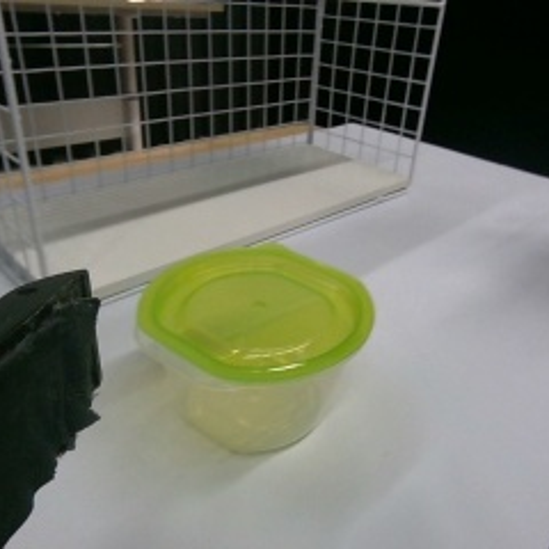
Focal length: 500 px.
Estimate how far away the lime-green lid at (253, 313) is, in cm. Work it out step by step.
Real size ~ 10.3 cm
Edges: (138, 313), (371, 313)
Size in pixels = 371 - 138 = 233 px
Depth = focal length * real size / size in pixels = 500 * 10.3 / 233 = 22.1 cm
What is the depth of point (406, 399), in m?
0.268
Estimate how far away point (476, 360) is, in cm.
30.2
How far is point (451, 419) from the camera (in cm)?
25.7
